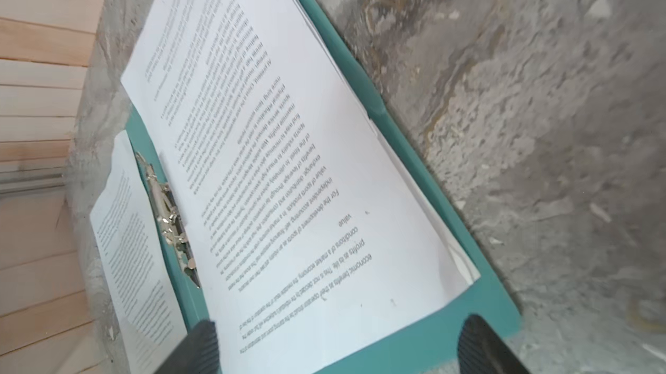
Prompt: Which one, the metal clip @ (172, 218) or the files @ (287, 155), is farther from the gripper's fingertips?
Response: the metal clip

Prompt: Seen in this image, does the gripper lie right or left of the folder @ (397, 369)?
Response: left

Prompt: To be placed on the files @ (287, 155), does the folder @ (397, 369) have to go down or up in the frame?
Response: up

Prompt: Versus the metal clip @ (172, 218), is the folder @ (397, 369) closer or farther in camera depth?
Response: closer

